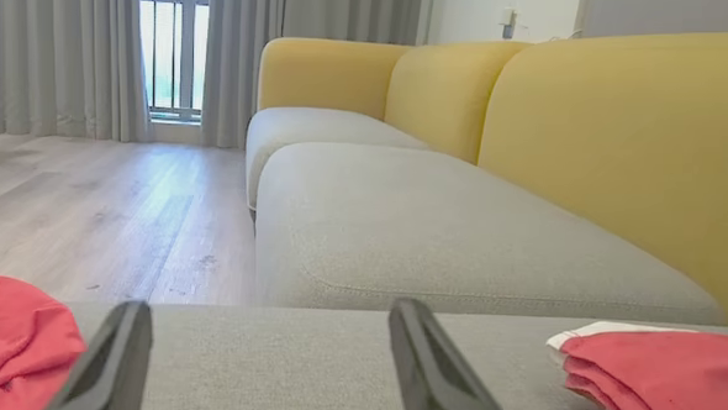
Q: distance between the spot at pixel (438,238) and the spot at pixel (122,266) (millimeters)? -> 1090 mm
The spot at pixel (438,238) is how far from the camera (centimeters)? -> 82.5 cm
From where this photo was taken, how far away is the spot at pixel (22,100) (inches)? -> 138.6 in
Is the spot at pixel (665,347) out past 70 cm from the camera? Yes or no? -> No
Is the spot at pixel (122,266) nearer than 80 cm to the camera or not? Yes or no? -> No
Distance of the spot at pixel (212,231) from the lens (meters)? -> 2.026 m
